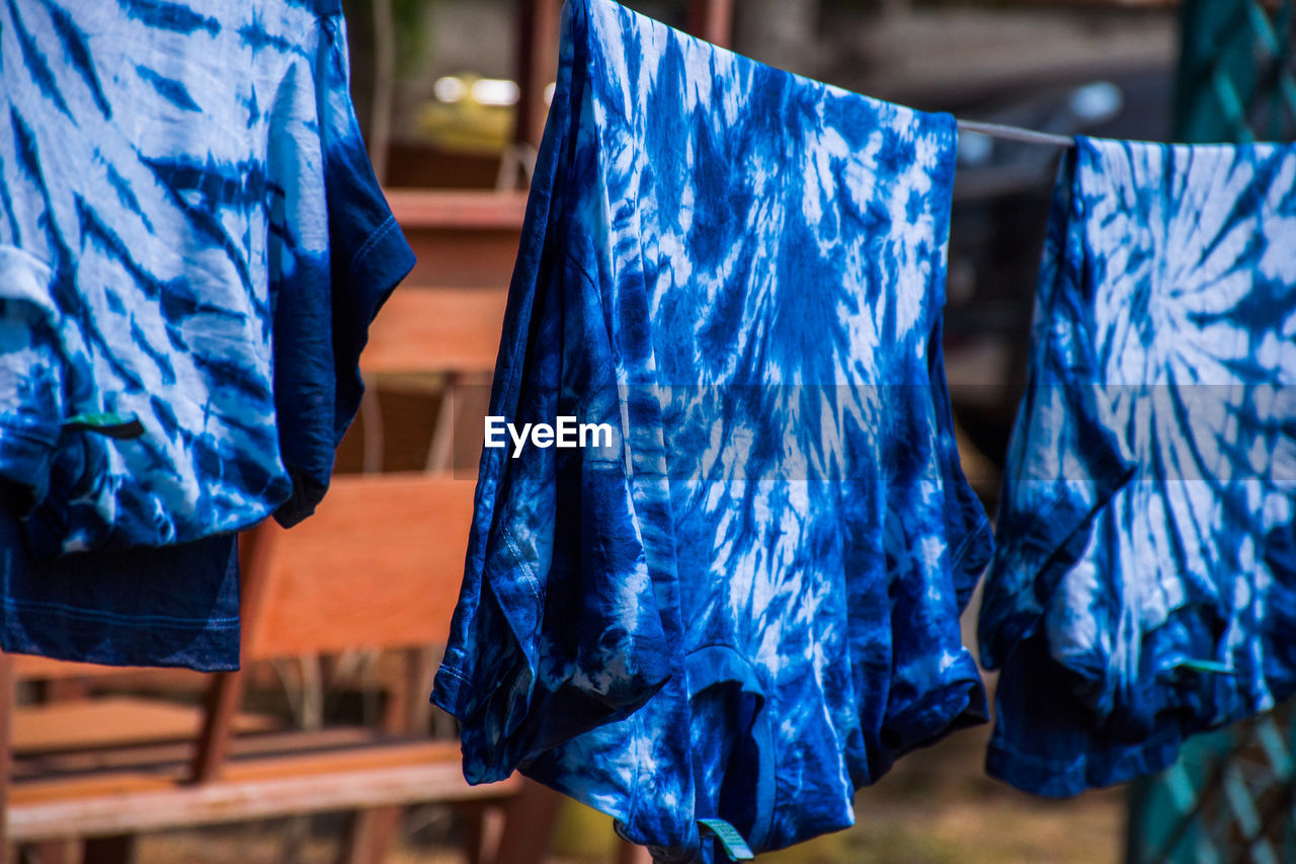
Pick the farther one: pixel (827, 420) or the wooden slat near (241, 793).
The wooden slat near (241, 793) is further away.
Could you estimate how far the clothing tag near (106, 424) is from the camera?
1.4 meters from the camera.
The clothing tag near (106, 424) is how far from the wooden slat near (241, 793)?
Roughly 0.7 meters.
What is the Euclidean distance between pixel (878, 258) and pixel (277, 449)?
They're about 0.5 meters apart.
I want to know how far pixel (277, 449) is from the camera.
The depth is 1.5 meters.
